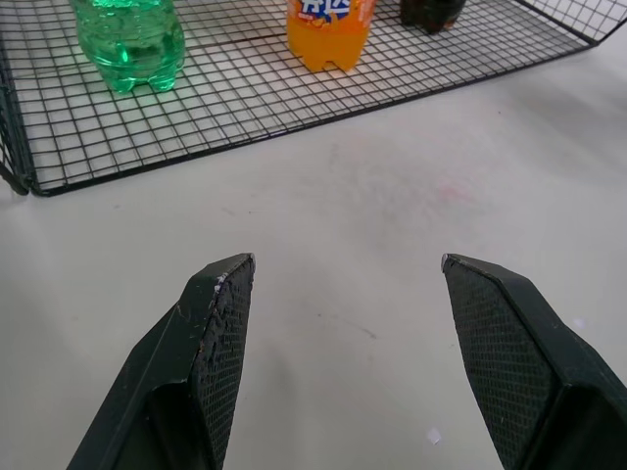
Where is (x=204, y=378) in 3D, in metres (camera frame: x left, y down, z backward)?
(0.018, 0.024, -0.064)

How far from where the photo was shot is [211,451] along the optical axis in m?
0.066

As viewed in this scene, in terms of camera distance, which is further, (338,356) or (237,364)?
(338,356)

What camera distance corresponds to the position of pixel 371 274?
0.601 ft

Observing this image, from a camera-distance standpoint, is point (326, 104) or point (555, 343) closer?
point (555, 343)

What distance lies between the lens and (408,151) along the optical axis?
24.5 cm

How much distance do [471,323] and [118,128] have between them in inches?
8.94

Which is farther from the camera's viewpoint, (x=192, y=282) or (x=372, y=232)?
(x=372, y=232)

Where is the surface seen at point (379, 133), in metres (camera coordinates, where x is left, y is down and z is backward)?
(-0.043, -0.068, -0.254)

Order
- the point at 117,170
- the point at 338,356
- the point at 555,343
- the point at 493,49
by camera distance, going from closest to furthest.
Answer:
the point at 555,343 < the point at 338,356 < the point at 117,170 < the point at 493,49

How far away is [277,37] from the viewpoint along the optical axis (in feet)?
1.049

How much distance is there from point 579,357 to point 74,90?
0.975 feet

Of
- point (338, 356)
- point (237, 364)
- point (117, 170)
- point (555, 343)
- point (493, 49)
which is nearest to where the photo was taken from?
point (555, 343)

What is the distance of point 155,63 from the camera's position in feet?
0.788

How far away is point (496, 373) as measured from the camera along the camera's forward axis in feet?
0.244

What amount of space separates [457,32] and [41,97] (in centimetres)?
34.4

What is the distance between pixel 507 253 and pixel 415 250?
5.0cm

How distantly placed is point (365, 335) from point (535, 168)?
0.561 feet

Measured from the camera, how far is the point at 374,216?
0.681 feet

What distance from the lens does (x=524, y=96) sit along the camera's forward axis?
0.300 m

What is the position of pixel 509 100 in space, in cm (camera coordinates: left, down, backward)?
(-15.1, -10.6, -29.5)

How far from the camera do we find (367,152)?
24.0 centimetres
